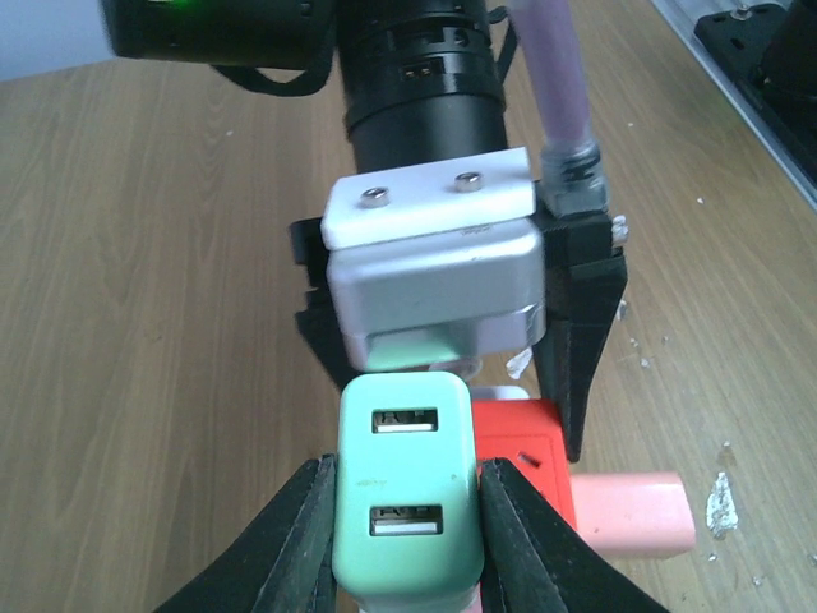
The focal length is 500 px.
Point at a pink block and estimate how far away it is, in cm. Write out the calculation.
Location: (631, 516)
Edge pixels: (632, 474), (634, 556)
Apparent span = sqrt((634 - 632)^2 + (556 - 474)^2) = 82 px
Real span ≈ 2.7 cm
Distance from the camera = focal length * real span / apparent span = 500 * 2.7 / 82 = 16.5 cm
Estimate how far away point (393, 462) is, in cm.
8.8
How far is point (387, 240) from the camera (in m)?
0.100
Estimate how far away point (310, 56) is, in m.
0.163
